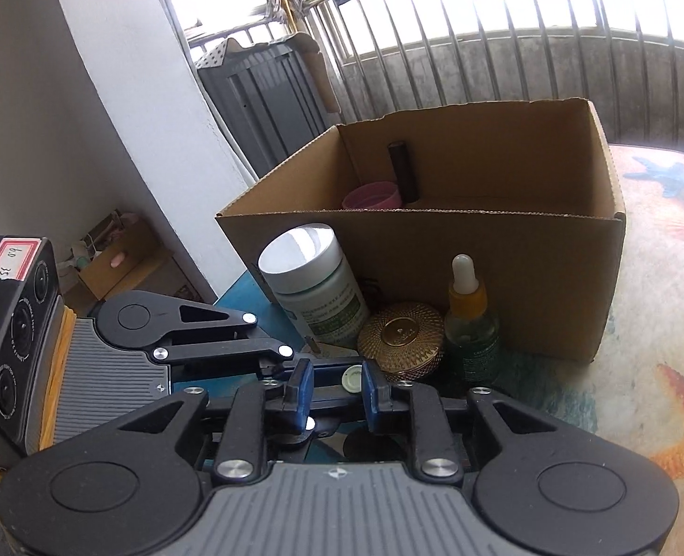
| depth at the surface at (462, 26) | 125.1 centimetres |
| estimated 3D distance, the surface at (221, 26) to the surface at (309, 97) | 82.1 centimetres |
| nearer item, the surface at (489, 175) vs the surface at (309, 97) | The surface at (489, 175) |
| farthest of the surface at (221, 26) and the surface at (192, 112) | The surface at (221, 26) |
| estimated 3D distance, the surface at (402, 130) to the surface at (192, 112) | 75.9 centimetres |
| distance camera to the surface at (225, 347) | 16.1 centimetres |
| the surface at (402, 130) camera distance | 36.8 centimetres |
